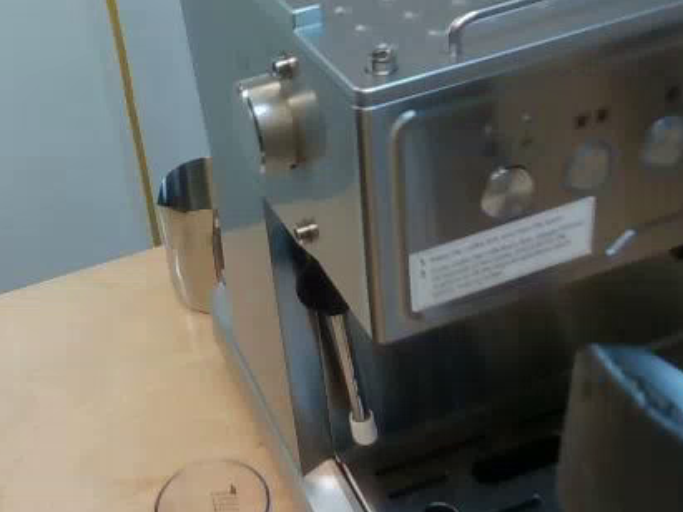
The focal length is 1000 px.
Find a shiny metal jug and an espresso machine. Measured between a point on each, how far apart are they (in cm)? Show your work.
Shiny metal jug: pixel (188, 235), depth ≈ 71.4 cm
Espresso machine: pixel (491, 117), depth ≈ 31.2 cm
Offset in the image plane ≈ 12.3 cm
Depth offset = 71.4 - 31.2 = 40.2 cm
Straight-line distance = √(offset in the image plane² + depth offset²) = √(12.3² + 40.2²) = 42.0 cm
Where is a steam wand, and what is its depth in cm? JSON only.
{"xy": [343, 353], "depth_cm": 48.3}
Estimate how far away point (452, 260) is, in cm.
33.8
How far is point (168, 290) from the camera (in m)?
0.769
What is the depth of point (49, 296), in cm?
78.3
